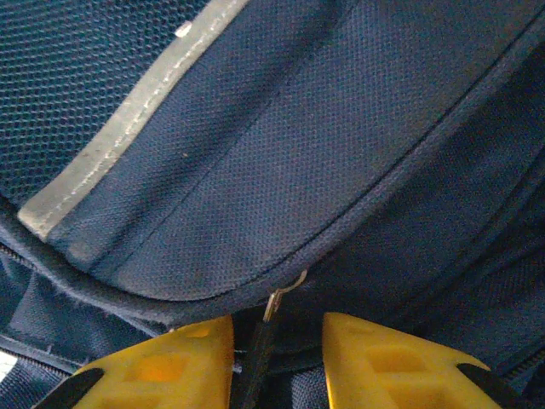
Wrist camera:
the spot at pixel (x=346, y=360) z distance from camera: 68 mm
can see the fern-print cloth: 0
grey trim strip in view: 1
